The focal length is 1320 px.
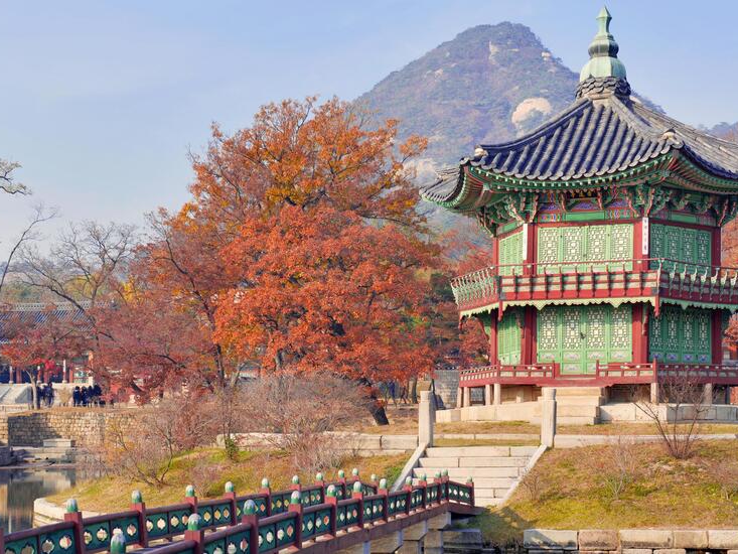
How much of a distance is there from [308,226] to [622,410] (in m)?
14.2

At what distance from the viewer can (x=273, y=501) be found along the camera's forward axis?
76.9 feet

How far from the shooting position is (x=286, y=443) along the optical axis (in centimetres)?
3444

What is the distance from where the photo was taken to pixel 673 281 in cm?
3798

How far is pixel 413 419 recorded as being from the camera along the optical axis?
171ft

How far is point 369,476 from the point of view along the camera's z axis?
3263 centimetres

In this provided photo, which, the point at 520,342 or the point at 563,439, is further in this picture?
the point at 520,342

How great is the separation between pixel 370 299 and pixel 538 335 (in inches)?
293

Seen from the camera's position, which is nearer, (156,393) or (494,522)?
(494,522)

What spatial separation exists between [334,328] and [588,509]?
1861 cm

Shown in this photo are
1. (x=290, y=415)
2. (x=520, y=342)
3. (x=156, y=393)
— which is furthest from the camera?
(x=156, y=393)

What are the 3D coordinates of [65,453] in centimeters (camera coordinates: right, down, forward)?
(-1452, 846, 6315)

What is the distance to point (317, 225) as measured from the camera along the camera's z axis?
153ft

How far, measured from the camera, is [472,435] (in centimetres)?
3518

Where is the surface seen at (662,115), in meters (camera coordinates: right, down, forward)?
(10.03, -5.51, 44.92)

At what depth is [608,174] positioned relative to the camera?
1483 inches

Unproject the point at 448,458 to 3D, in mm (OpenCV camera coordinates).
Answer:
(1973, 4508, 32684)

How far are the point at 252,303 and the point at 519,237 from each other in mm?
10001

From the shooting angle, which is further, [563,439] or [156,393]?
[156,393]

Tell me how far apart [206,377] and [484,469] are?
21687 mm

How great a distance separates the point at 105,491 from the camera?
36.8 m

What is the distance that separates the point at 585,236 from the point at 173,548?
26.7 m

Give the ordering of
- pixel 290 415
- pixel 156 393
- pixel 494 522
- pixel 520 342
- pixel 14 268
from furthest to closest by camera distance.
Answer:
pixel 14 268, pixel 156 393, pixel 520 342, pixel 290 415, pixel 494 522
